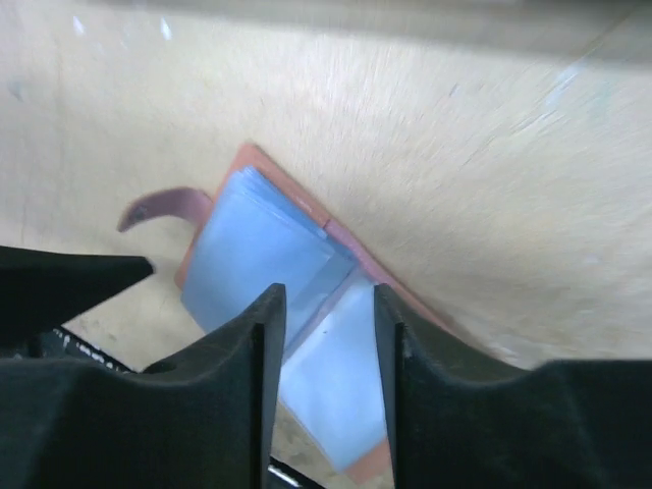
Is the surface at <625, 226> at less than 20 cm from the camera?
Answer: Yes
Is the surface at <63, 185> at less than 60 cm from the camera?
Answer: Yes
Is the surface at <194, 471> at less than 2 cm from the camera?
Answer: No
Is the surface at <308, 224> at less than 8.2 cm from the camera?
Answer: No
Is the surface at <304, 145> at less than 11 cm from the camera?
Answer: No
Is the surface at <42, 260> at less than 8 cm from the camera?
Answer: No
